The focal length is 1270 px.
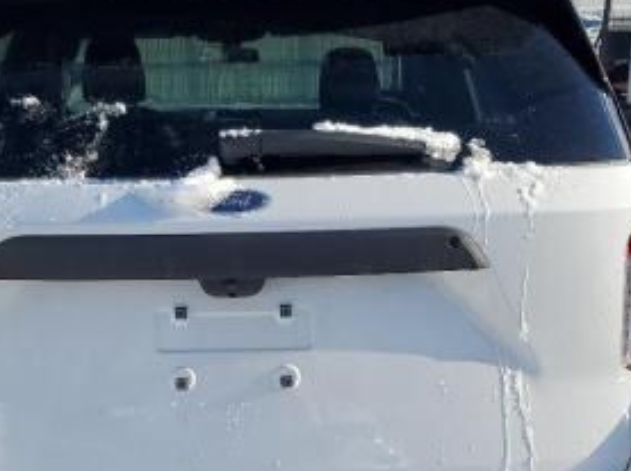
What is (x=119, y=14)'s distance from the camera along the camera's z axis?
2.72 m

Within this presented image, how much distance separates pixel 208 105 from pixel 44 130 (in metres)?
0.36

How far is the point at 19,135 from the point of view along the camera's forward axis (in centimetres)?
255

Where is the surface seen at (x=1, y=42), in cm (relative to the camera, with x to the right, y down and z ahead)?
(-67, -41, 271)

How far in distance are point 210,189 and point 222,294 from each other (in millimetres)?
201

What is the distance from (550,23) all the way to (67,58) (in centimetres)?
103

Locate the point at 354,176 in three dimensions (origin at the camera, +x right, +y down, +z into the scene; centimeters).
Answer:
(7, -11, 244)

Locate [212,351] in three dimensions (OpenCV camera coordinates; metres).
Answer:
(-0.19, 0.22, 2.39)

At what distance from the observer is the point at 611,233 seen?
8.15 feet

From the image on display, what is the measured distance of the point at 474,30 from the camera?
2744 millimetres

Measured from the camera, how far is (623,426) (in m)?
2.53

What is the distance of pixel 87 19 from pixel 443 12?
75 centimetres

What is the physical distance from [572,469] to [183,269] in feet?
2.86

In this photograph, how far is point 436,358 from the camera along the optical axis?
244 cm

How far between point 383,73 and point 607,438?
88 centimetres

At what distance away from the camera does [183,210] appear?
7.76ft

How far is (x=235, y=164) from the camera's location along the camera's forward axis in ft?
8.08

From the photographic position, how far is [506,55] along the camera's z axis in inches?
107
